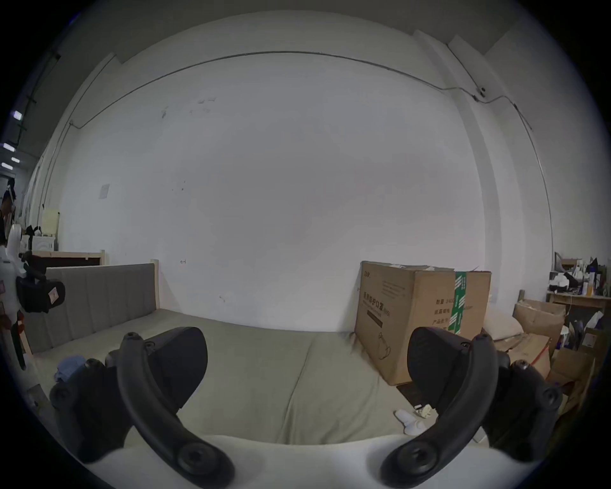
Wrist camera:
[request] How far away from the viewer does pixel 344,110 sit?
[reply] Around 1.191 m.
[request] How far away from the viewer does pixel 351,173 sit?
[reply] Around 1.177 m.
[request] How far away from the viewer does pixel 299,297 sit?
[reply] Around 1.138 m.
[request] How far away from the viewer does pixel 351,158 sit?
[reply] Around 1.181 m.
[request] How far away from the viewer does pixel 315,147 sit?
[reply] Around 1.176 m.
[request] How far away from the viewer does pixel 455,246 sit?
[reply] Around 1.179 m.
